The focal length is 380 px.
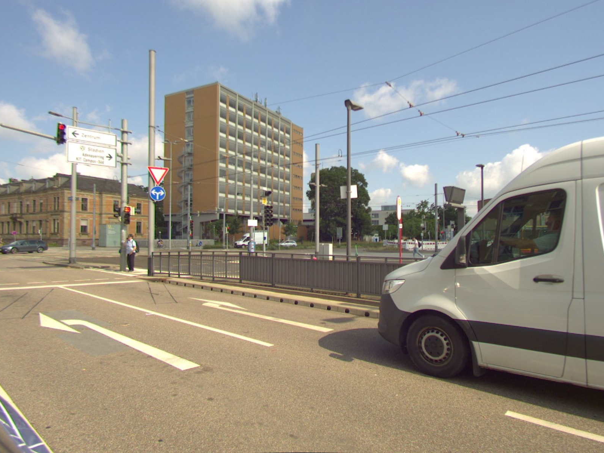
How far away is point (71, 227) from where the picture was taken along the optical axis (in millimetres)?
70131

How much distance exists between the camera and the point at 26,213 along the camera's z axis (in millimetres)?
77992

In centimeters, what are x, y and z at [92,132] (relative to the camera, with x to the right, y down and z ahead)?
(-833, -362, 1502)

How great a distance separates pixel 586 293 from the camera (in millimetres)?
3390

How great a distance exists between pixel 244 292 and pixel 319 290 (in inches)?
90.6

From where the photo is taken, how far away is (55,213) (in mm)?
71333

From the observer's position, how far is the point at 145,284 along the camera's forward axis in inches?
516

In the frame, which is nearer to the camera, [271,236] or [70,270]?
[70,270]

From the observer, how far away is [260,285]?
11.5 metres

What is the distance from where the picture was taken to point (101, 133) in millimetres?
15260

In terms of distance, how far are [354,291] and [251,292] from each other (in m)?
3.20

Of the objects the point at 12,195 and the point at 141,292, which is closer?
the point at 141,292

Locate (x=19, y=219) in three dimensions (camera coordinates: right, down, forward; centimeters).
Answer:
(-5766, -144, 7716)

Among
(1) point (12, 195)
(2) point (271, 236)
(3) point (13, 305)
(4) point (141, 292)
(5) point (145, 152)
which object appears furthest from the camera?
(1) point (12, 195)

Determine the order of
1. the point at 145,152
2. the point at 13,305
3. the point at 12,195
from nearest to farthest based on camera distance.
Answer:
the point at 13,305 → the point at 145,152 → the point at 12,195

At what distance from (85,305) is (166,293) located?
2.60 m

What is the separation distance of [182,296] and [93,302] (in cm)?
212

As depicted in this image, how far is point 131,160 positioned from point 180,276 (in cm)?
526

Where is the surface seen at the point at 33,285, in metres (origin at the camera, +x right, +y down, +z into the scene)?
(-8.60, 1.84, 12.13)

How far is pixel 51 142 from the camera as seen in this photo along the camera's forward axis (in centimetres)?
1414

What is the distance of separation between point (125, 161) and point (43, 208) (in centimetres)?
7441

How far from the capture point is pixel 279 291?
400 inches

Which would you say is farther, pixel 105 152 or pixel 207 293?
pixel 105 152
